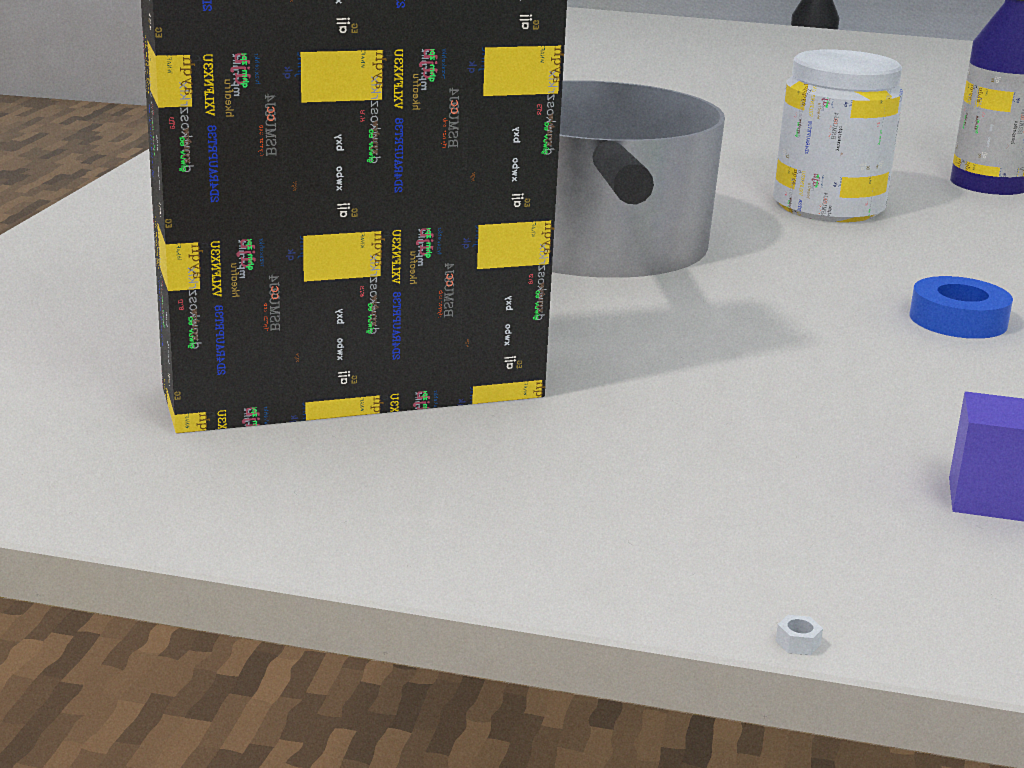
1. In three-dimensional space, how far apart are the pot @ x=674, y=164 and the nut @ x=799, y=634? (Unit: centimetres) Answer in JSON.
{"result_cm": 45.5}
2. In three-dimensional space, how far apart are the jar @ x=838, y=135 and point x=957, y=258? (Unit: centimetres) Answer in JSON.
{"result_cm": 12.7}
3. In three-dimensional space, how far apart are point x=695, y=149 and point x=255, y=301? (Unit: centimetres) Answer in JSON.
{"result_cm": 36.8}
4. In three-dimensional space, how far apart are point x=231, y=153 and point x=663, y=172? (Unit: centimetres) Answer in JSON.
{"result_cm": 35.8}
